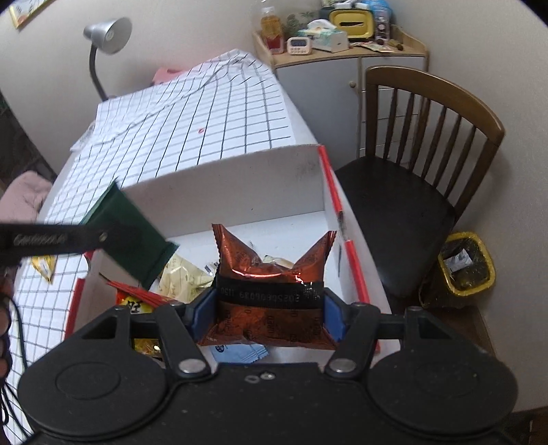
[request] 110 millimeters: is the point at (138, 234) farther than that from the camera? (yes/no)
[reply] yes
[request] Which one is less deep in the scene, the point at (385, 160) or the point at (336, 42)?
[reply] the point at (336, 42)
[request] closer to camera: the point at (243, 217) or the point at (375, 41)?
[reply] the point at (243, 217)
